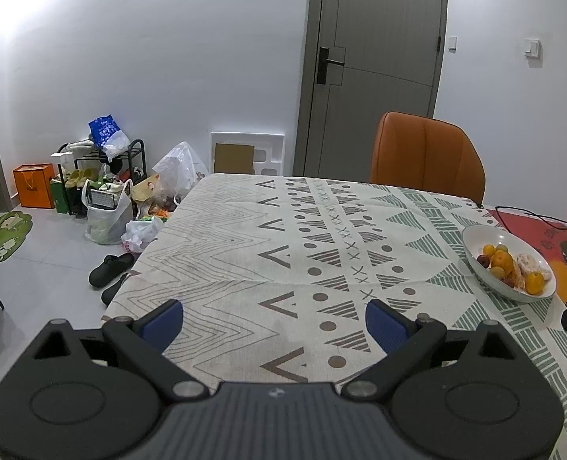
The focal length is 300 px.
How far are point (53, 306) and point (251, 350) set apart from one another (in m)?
1.38

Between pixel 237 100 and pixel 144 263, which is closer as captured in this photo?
pixel 144 263

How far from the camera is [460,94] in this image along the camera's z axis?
4.424 ft

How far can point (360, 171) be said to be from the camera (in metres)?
1.87

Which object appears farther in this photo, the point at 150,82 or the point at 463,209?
the point at 150,82

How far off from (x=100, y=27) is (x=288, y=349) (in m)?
2.11

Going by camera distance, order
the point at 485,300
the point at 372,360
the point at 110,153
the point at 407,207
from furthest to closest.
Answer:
the point at 110,153
the point at 407,207
the point at 485,300
the point at 372,360

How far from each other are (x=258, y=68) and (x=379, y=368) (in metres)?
1.78

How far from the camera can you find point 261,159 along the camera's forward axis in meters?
1.80

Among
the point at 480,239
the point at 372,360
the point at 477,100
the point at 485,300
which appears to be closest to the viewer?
the point at 372,360

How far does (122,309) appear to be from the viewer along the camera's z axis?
28.6 centimetres

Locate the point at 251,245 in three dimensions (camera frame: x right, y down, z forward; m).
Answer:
(-0.044, 0.021, 0.413)

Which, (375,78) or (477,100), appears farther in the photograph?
(375,78)

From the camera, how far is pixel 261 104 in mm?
1660

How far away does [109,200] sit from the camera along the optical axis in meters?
1.48

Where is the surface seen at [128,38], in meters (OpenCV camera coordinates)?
(-0.954, -1.199, 1.369)

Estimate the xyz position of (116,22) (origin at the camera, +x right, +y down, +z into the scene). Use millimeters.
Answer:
(-1039, -1315, 1296)

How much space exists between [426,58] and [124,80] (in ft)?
6.32

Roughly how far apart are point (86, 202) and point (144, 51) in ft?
3.26

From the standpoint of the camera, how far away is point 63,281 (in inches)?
48.51

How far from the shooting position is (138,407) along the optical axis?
48 mm

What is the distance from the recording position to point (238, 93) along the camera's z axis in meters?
1.62

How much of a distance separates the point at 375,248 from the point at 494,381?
394 millimetres
